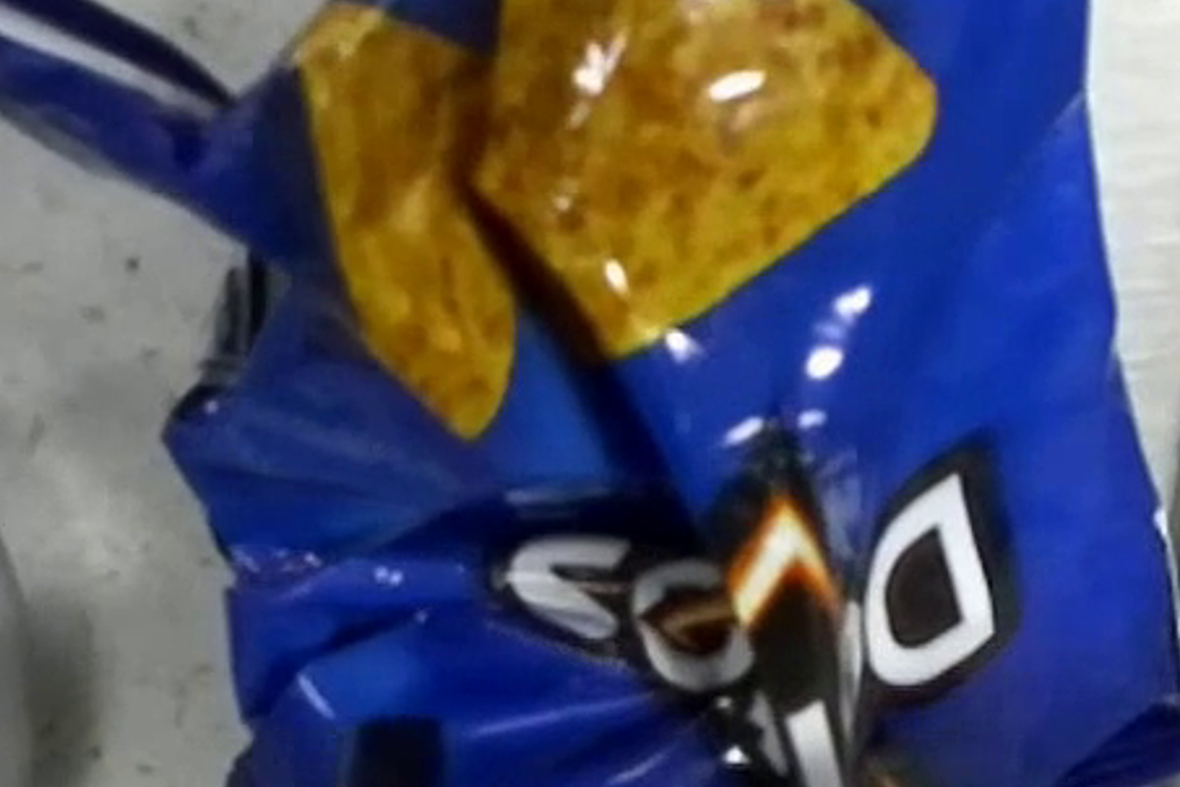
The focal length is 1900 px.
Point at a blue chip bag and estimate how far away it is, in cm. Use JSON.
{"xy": [702, 397], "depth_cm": 15.4}
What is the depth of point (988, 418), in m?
0.178
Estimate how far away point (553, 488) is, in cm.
16.6
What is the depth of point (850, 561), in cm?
16.8
